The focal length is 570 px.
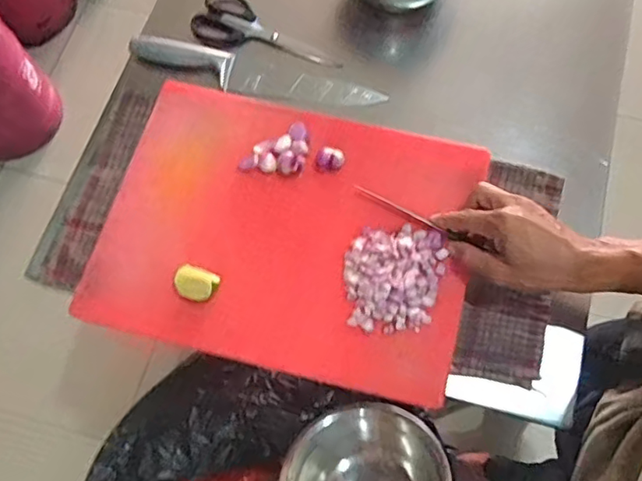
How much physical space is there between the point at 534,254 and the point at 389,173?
7.23 inches

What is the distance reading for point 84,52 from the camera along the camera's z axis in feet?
6.027

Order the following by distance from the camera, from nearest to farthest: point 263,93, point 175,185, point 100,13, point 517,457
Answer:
1. point 175,185
2. point 263,93
3. point 517,457
4. point 100,13

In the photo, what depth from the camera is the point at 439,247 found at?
59.2 centimetres

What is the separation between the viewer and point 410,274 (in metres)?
0.573

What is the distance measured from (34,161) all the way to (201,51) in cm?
119.4

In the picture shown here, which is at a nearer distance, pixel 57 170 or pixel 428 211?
pixel 428 211

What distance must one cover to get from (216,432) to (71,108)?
1352mm

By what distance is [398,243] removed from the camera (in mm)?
590

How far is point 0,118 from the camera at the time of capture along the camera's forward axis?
61.15 inches

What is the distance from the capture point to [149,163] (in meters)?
0.654

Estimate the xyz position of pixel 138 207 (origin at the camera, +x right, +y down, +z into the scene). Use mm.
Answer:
(-196, -36, 629)

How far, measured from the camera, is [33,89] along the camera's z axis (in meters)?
1.545

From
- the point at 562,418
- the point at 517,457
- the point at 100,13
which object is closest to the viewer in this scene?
the point at 562,418

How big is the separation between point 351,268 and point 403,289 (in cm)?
6.0

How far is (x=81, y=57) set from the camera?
1835 millimetres

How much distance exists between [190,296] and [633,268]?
0.413 metres

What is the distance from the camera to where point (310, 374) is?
57.1cm

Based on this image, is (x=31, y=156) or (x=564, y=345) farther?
(x=31, y=156)

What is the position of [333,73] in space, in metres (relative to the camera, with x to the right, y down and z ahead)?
(0.015, -0.202, 0.695)

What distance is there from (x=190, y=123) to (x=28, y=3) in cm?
131.8

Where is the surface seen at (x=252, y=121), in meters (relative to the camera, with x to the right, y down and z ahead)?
(-0.078, -0.137, 0.662)
